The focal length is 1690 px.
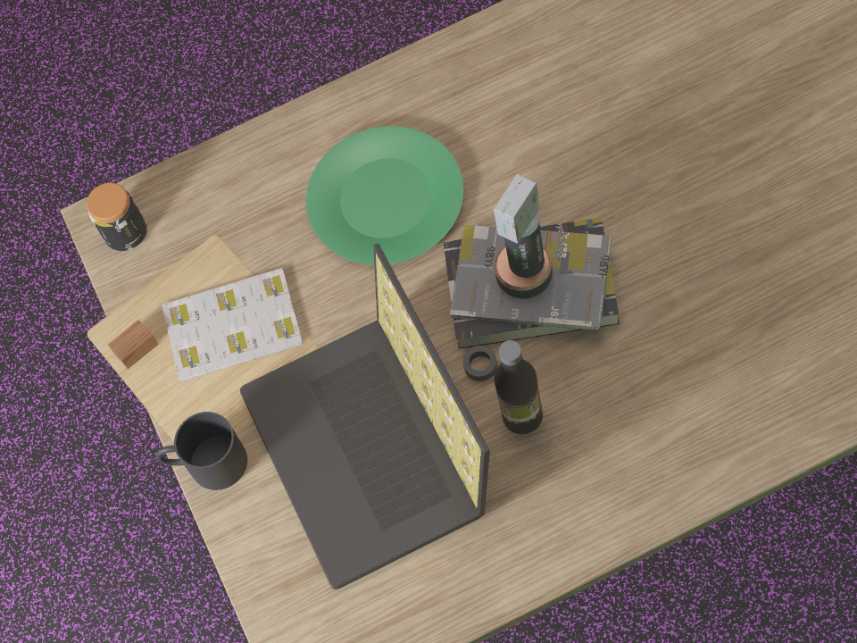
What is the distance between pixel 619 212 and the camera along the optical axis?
260.7 cm

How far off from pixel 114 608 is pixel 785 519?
134.3 cm

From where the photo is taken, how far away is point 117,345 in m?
2.578

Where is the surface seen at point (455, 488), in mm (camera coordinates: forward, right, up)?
(2433, 39, -240)

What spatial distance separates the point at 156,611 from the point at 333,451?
1.051 meters

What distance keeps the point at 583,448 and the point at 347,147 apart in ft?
2.090

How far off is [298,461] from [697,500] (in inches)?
22.92

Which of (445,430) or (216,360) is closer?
(445,430)

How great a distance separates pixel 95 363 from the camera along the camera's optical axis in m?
3.628

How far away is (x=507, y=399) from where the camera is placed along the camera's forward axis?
2358mm

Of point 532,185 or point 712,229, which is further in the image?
point 712,229

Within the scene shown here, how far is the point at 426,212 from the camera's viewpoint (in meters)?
2.644

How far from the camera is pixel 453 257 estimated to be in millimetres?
2569

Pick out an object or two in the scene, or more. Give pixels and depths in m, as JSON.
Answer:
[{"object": "bottle", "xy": [517, 390], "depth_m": 2.335}, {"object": "book", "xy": [231, 324], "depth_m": 2.595}]

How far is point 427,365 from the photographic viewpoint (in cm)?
234.7

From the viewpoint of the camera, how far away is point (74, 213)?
8.954 ft

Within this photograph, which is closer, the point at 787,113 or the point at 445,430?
the point at 445,430

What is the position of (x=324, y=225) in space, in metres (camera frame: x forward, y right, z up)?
(2.647, -0.163, 0.151)
